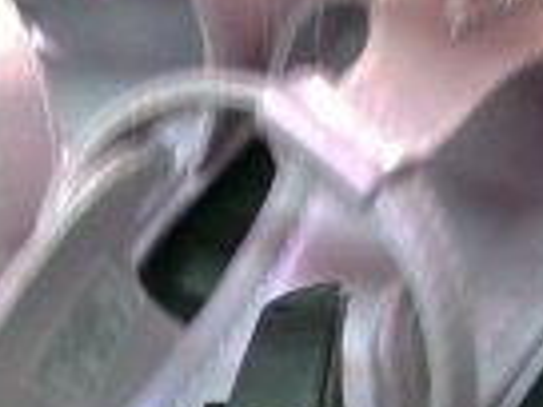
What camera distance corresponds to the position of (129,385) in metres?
0.13

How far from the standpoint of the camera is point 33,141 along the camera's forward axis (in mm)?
108

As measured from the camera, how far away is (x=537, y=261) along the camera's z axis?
0.494 feet

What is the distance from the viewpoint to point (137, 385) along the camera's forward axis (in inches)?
5.19

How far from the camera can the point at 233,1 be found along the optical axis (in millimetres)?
151
